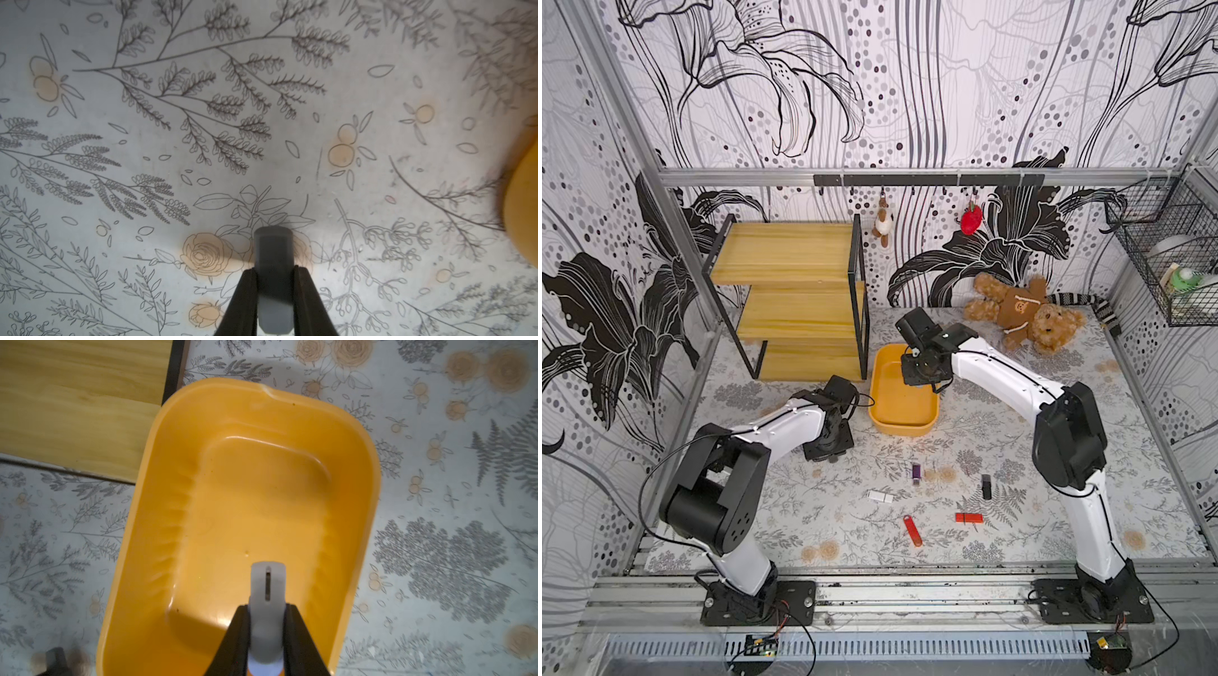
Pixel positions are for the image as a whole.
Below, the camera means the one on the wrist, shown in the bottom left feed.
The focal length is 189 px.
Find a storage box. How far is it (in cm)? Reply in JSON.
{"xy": [357, 450], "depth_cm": 14.3}
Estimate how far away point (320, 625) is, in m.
0.163
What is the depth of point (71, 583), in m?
0.212
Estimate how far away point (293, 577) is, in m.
0.190
